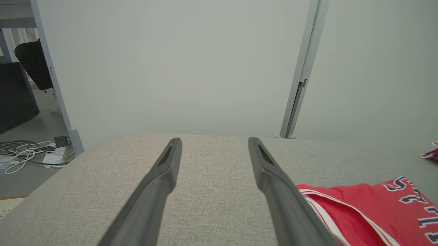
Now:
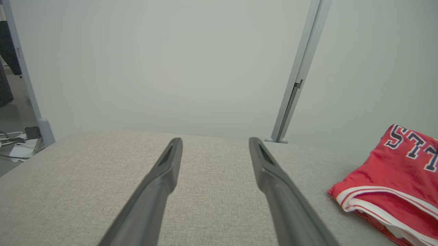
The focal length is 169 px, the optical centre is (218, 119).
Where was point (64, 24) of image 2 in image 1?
[90, 43]
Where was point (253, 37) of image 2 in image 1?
[256, 42]
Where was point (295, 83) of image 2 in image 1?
[300, 82]
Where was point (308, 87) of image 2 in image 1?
[312, 85]
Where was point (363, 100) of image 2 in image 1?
[368, 95]
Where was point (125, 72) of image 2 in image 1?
[144, 82]
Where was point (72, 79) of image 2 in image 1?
[98, 91]
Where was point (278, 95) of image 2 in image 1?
[284, 94]
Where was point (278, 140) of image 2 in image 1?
[286, 136]
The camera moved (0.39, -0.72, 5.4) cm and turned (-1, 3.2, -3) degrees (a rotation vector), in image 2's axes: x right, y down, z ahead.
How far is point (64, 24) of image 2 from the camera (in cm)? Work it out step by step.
In image 1: (90, 43)
Lens distortion: too large to triangulate
Depth ≈ 48.4 cm
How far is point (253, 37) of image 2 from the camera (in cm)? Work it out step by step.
In image 1: (256, 42)
Lens distortion: small
Corrected for the turn = (256, 42) rotated by (1, -3.2, 3) degrees = (250, 41)
Disparity in y = 41 − 37 = 4 px, too small to triangulate
Depth ≈ 56.2 cm
